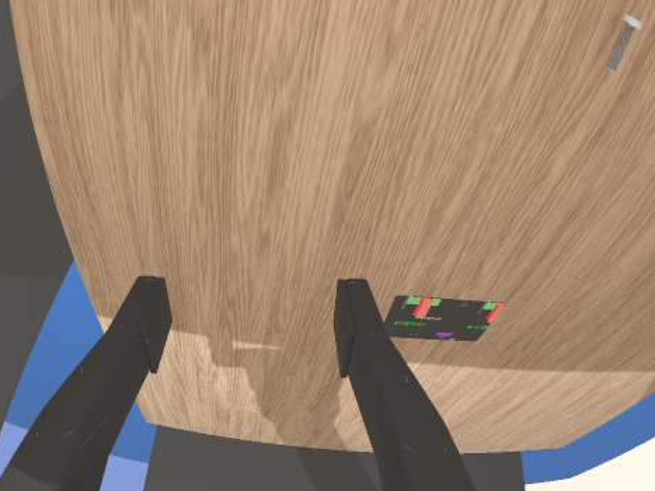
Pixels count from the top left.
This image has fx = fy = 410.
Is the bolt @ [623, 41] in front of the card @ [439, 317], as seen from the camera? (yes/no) Yes.
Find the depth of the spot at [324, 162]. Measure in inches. Its depth is about 8.0 in.
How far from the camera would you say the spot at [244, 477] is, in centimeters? 62.9 cm, roughly.
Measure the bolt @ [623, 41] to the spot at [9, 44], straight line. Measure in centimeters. Approximately 60.4 cm.
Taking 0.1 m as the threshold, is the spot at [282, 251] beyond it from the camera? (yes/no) Yes.
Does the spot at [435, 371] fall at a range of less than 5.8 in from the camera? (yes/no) No.
